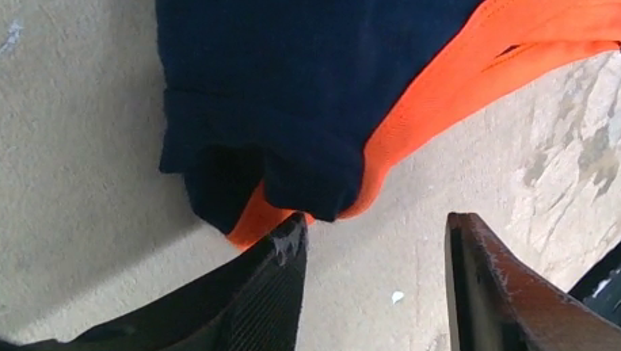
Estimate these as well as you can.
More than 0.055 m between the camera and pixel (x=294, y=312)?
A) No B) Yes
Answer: B
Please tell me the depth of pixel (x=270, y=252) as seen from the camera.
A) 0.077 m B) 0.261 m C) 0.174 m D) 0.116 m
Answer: D
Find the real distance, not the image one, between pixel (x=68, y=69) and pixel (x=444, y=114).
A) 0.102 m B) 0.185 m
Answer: A
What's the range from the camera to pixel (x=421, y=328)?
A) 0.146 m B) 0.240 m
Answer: B
